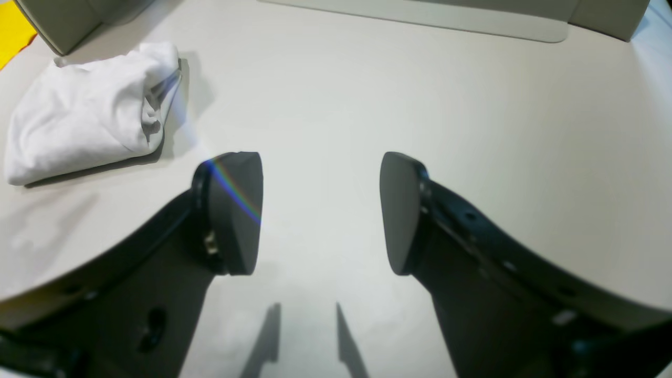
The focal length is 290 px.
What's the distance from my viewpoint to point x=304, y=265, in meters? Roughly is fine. Roughly 0.28 meters from the viewpoint.
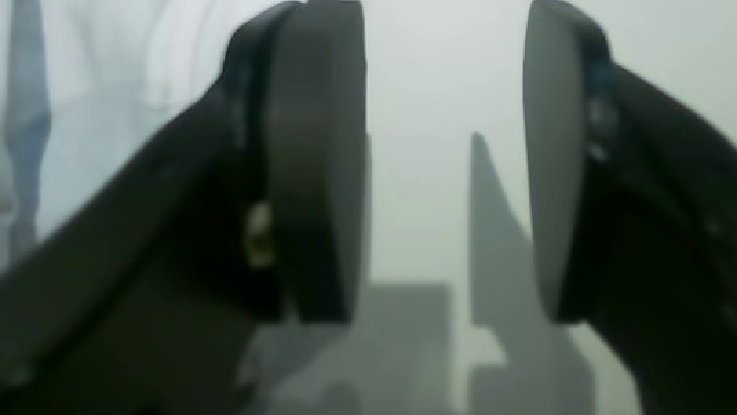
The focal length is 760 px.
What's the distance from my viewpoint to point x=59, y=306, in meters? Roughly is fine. Roughly 0.07 meters from the viewpoint.
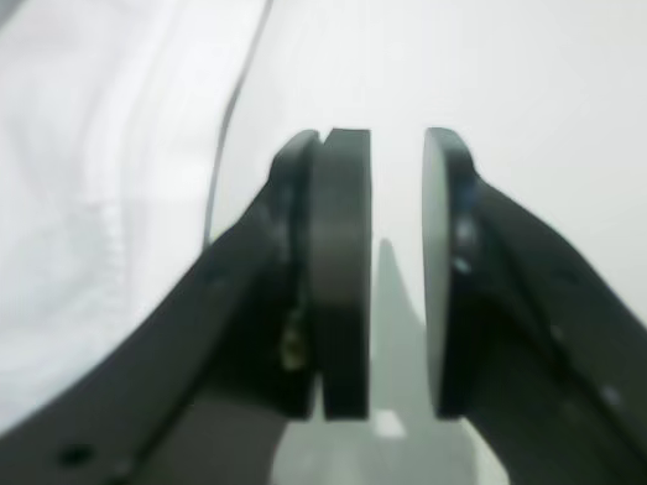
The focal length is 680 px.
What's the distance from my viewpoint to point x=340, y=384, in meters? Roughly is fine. Roughly 0.09 meters from the viewpoint.
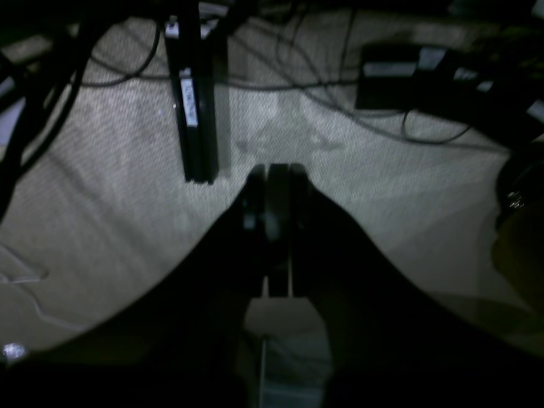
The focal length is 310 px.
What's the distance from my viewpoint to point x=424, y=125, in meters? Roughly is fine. Roughly 0.61 meters from the viewpoint.
